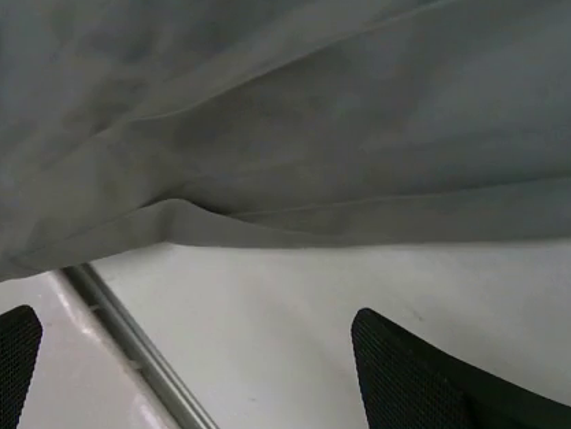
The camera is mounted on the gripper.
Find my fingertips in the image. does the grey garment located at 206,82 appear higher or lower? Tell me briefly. The grey garment located at 206,82 is higher in the image.
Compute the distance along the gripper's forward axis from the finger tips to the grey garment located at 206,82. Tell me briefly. 14.0 centimeters forward.
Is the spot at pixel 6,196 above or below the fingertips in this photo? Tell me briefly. In the photo, the spot at pixel 6,196 is above the fingertips.
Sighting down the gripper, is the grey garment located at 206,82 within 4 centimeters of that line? Yes
